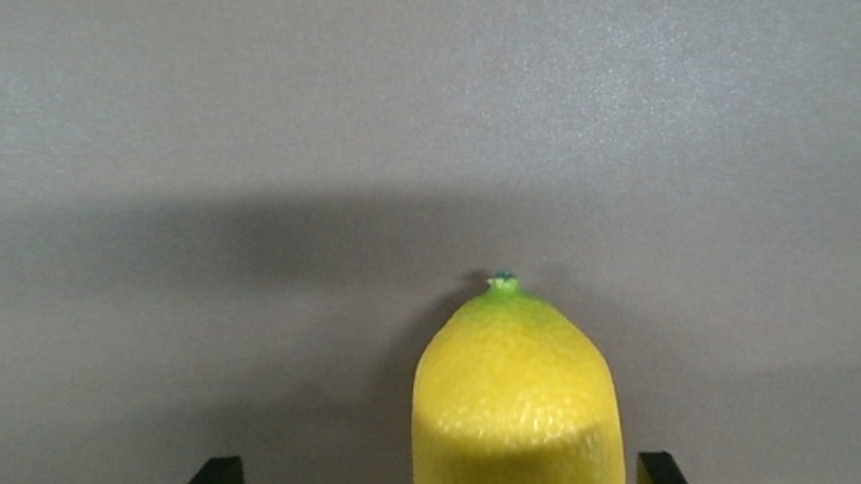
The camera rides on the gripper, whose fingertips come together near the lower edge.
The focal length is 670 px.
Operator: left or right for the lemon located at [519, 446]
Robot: The answer is right.
